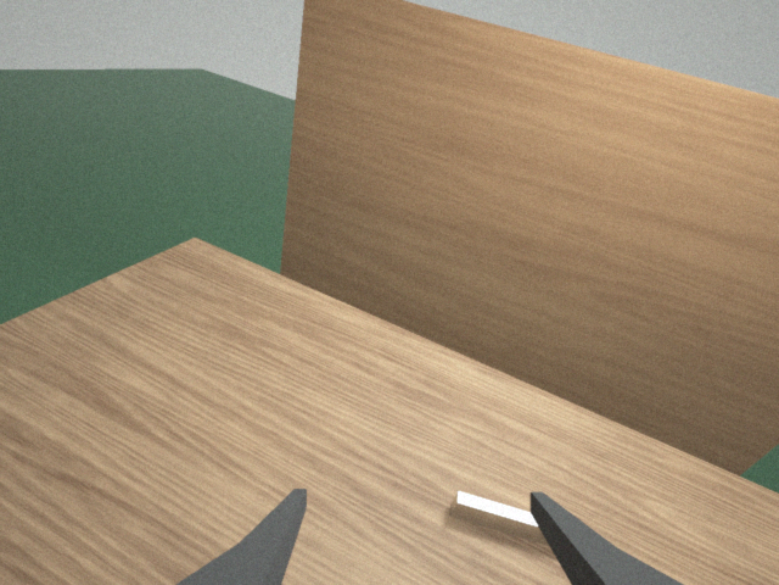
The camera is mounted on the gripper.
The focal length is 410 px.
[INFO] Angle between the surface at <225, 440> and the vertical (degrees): 90
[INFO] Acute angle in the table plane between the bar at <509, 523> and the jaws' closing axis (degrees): 10
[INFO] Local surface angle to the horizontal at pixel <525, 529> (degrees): 89
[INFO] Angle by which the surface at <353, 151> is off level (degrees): 90
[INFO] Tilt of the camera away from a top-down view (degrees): 57
